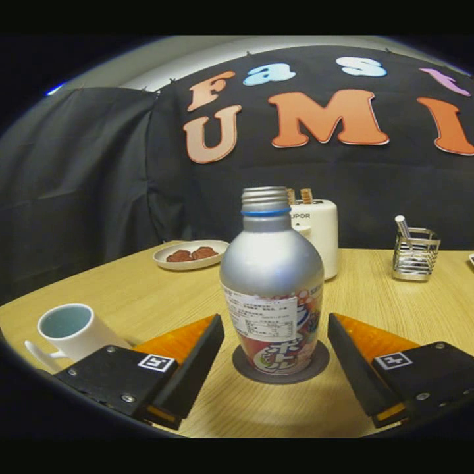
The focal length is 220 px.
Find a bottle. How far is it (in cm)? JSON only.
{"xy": [272, 276], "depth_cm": 12.9}
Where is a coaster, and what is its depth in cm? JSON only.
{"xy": [245, 366], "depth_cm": 19.4}
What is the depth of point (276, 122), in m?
0.655
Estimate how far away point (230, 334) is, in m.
0.261
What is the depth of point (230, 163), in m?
0.779
